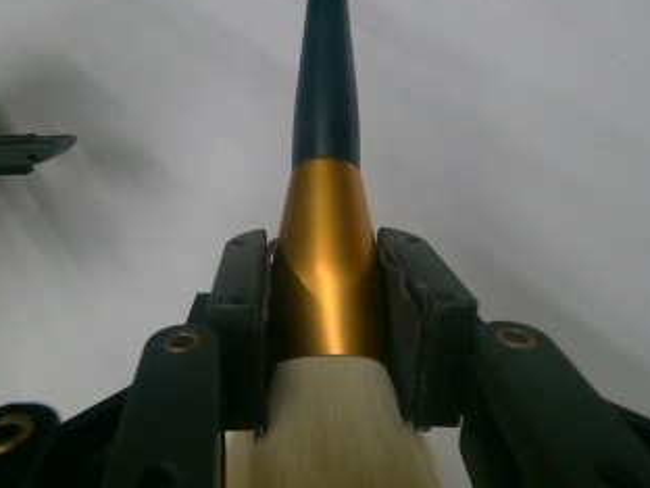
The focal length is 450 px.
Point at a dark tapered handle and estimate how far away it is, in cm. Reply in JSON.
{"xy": [326, 82], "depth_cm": 10.8}
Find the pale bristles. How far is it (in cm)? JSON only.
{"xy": [334, 426], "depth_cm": 7.2}
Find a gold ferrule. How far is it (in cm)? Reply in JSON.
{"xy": [323, 270], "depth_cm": 9.1}
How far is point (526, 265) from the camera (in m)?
0.155
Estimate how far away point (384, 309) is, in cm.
9.1
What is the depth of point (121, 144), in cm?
23.7
